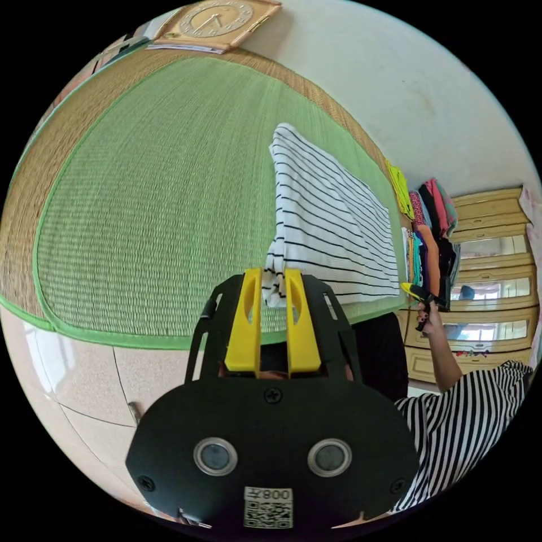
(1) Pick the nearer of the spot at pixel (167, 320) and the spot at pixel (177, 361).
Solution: The spot at pixel (167, 320)
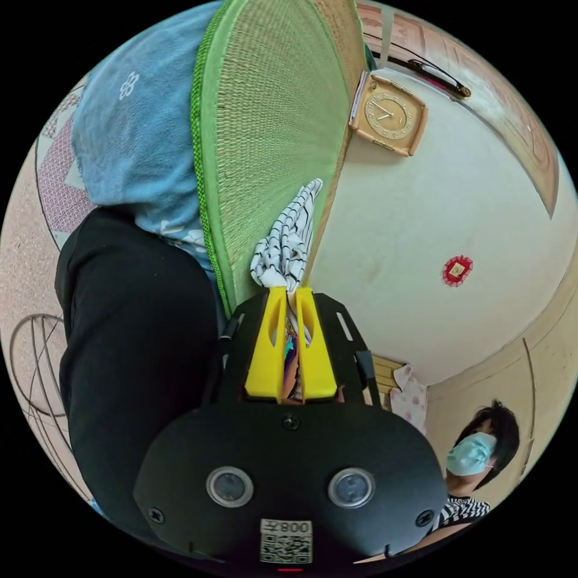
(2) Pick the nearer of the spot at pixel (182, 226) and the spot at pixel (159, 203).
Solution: The spot at pixel (159, 203)
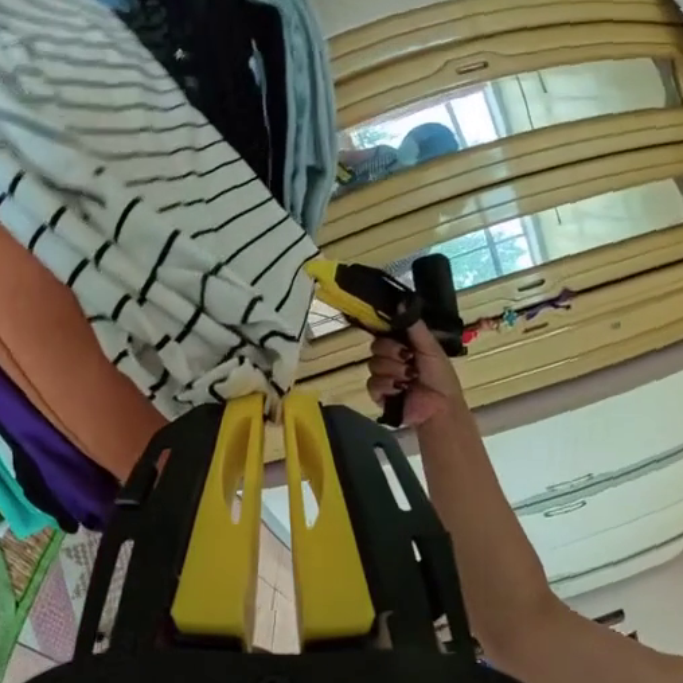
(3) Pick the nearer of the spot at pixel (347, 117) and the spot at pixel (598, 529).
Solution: The spot at pixel (347, 117)
